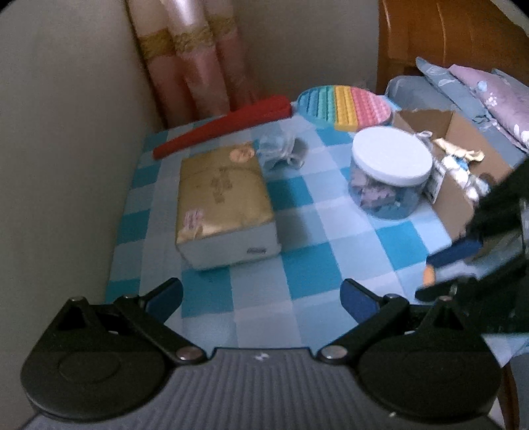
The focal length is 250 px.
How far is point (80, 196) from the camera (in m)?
0.24
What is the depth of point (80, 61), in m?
0.23
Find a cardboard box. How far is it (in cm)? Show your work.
Location: (224, 218)
Edge pixels: (177, 215), (269, 197)
Span in the image = √((269 - 177)² + (215 - 197)²) = 94 px
True span ≈ 9.2 cm
Distance = focal length · true span / span in the image = 250 · 9.2 / 94 = 24.5 cm
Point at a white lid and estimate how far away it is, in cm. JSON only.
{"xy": [390, 154], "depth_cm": 23.7}
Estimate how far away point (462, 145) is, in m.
0.30
